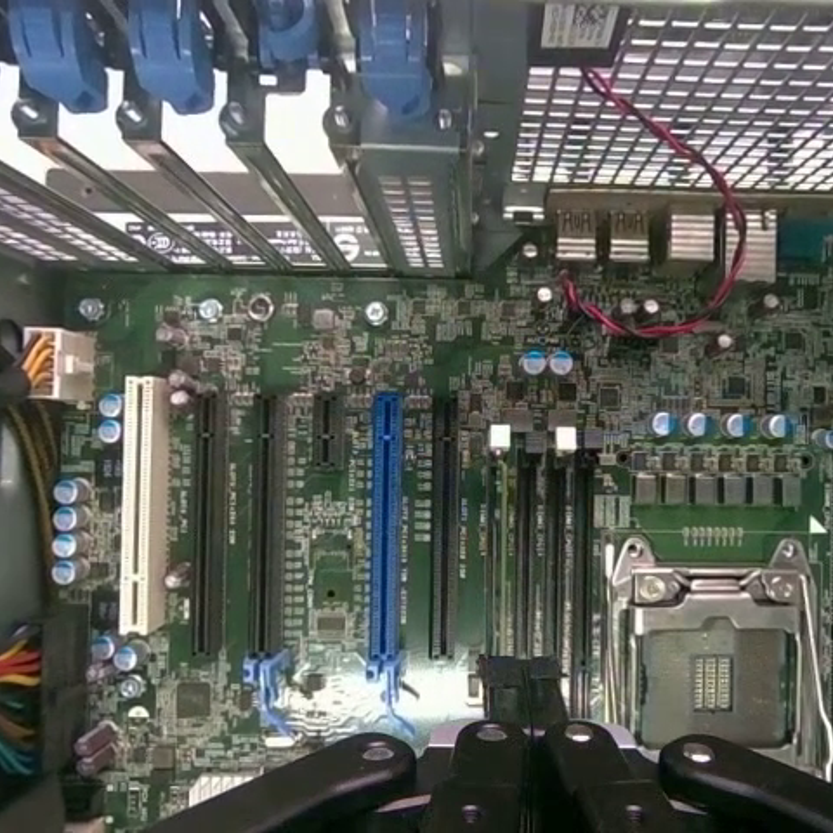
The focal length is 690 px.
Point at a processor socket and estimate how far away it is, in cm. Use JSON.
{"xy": [715, 660], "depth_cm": 24.5}
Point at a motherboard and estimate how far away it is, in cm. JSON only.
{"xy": [335, 575], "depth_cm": 24.5}
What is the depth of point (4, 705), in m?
0.207
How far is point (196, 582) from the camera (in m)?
0.235
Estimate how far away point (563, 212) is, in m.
0.229
